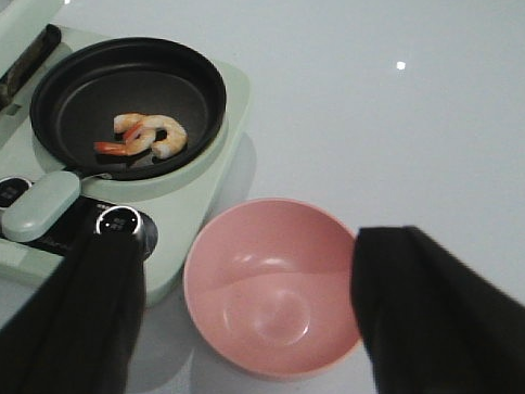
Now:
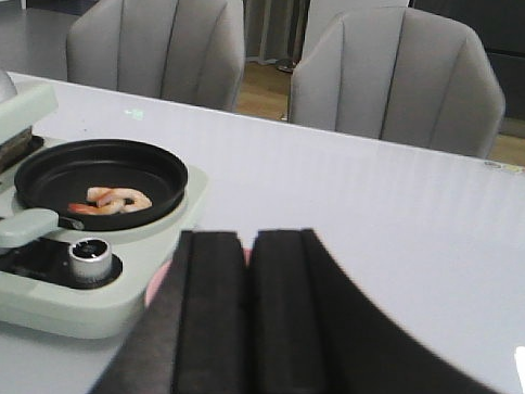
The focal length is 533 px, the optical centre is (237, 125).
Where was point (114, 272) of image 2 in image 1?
[149, 242]
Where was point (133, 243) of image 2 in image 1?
[169, 196]
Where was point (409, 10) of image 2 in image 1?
out of view
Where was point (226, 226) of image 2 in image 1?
[273, 129]
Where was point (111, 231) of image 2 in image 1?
[142, 180]
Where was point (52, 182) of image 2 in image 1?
[75, 101]
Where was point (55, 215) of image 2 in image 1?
[77, 183]
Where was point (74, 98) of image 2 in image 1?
out of view
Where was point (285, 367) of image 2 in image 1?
on the gripper
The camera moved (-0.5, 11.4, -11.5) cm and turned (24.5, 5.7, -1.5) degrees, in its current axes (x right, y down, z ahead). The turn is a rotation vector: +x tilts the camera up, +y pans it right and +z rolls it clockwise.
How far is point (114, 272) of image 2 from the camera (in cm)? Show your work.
In image 1: (149, 242)
Lens distortion: small
Corrected for the turn = (149, 242) rotated by (-24.5, -5.7, 1.5) degrees = (59, 528)
Parallax in y = 528 − 272 = 256 px
Pixels from centre = 528 − 125 = 403 px
Depth = (focal length × move down − pixels from centre × move ahead) ÷ parallax = (533 × 11.4 − 403 × (-11.5)) ÷ 256 = (6076.2 − (-4634.5)) ÷ 256 = 10710.7 ÷ 256 = 41.8 cm
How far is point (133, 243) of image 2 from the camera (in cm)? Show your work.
In image 1: (169, 196)
Lens distortion: small
Corrected for the turn = (169, 196) rotated by (-24.5, -5.7, 1.5) degrees = (91, 461)
Parallax in y = 461 − 243 = 218 px
Pixels from centre = 461 − 125 = 336 px
Depth = (focal length × move down − pixels from centre × move ahead) ÷ parallax = (533 × 11.4 − 336 × (-11.5)) ÷ 218 = (6076.2 − (-3864)) ÷ 218 = 9940.2 ÷ 218 = 45.6 cm
